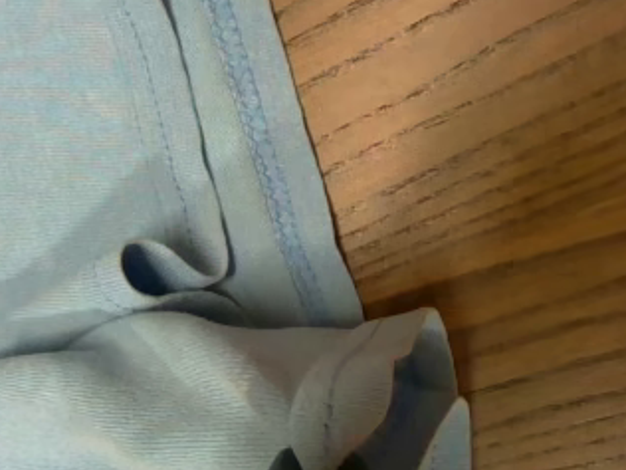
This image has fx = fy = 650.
Could you tell me how far apart pixel (523, 304) and pixel (523, 348) really are? Give it in centimeters. 1.1
Could you tell me how far apart pixel (460, 217) and pixel (397, 183) really are? Give it in centimeters. 1.6
Could you tell me how far apart pixel (100, 159) and pixel (319, 465) really are? Give it in centimeters. 10.7
How far is pixel (523, 348) from where the picture was taken? Give it in centimeters. 14.9
How far back from the lens is pixel (397, 183)? Give it in centimeters. 14.9
